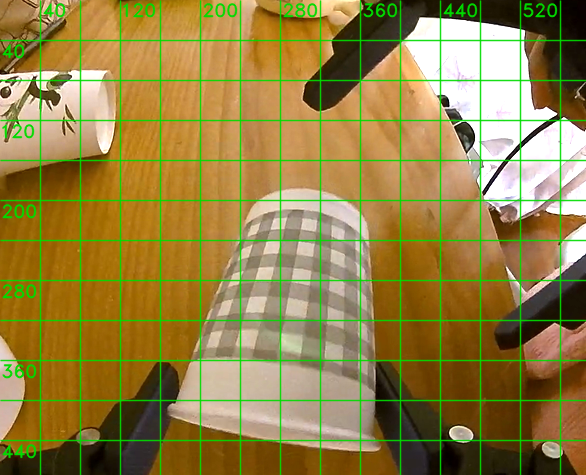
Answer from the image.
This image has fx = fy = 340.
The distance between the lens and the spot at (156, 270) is 0.152 m.
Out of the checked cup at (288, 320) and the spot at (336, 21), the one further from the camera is the spot at (336, 21).
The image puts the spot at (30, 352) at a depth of 0.120 m.
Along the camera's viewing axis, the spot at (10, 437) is 0.097 m out.
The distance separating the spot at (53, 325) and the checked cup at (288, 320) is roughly 0.123 m.
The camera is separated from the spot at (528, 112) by 0.702 m.
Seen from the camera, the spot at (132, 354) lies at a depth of 0.131 m.
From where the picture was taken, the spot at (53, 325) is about 0.129 m away.
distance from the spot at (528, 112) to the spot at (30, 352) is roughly 1.037 m
